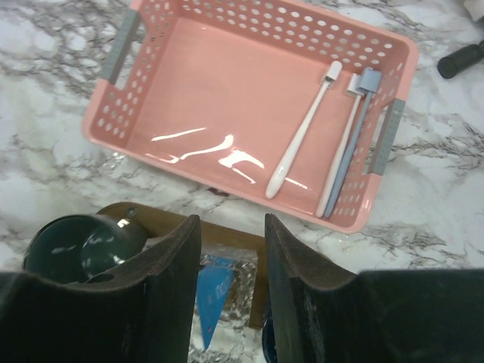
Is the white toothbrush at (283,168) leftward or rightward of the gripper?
right
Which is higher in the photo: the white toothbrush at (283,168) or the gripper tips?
the white toothbrush at (283,168)
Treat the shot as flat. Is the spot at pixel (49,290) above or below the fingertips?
below
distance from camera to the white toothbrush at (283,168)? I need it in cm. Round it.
36 cm
